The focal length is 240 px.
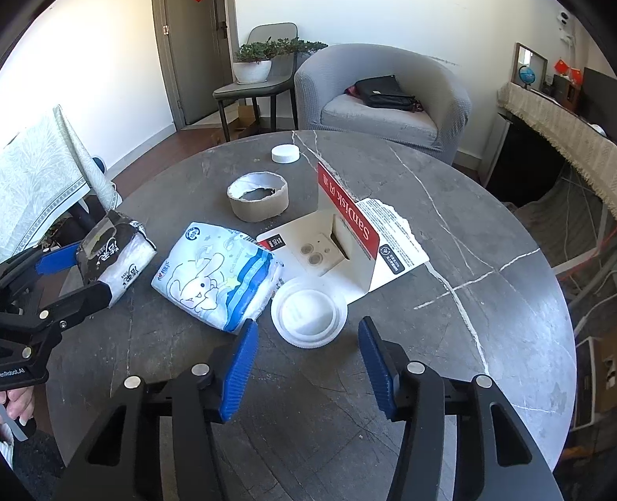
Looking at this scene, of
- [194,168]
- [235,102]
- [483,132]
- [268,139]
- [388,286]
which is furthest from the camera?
[235,102]

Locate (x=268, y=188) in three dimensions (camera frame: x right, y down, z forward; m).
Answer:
(-0.036, -0.056, 0.212)

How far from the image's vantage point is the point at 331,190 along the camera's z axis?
5.64 inches

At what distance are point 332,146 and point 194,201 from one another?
17.2cm

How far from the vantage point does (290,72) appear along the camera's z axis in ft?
3.752

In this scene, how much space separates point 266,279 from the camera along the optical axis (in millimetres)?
133

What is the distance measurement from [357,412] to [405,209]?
0.163 m

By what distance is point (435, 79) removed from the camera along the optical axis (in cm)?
77.7

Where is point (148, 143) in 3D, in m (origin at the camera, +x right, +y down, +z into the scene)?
(-1.421, -0.971, 1.660)

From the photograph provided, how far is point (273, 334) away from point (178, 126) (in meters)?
2.503

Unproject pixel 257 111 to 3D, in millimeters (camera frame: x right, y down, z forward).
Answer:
(-355, -986, 1485)

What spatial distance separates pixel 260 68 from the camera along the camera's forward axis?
1.023m

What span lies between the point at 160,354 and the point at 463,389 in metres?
0.156

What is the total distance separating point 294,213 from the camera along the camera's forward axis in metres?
0.192

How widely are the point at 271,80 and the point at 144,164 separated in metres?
1.175

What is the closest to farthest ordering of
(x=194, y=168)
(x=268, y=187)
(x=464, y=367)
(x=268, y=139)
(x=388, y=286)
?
(x=464, y=367) < (x=388, y=286) < (x=268, y=187) < (x=194, y=168) < (x=268, y=139)

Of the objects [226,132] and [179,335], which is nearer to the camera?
[179,335]

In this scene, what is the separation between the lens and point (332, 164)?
246 millimetres

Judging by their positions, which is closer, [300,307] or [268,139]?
[300,307]

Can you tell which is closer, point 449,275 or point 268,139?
point 449,275

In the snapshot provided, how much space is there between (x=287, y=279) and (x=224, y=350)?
0.220 ft

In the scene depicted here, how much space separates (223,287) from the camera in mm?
125

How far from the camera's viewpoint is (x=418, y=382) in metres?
0.066
